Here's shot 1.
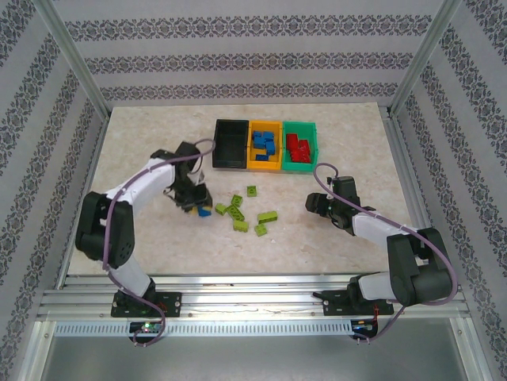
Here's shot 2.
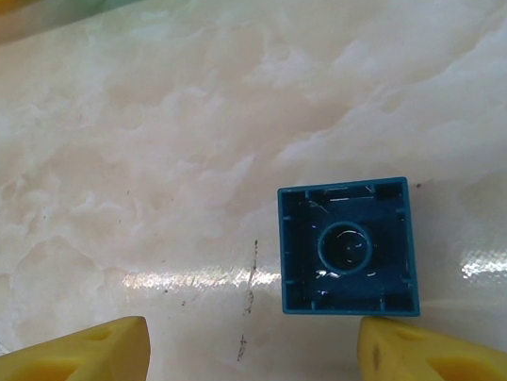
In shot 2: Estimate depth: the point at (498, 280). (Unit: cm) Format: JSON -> {"value_cm": 9.6}
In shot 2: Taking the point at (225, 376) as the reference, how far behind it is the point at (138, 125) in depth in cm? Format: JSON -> {"value_cm": 2.8}
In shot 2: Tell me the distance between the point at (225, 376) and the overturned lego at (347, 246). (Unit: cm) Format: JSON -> {"value_cm": 6.0}
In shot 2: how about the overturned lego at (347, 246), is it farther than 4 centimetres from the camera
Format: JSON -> {"value": true}
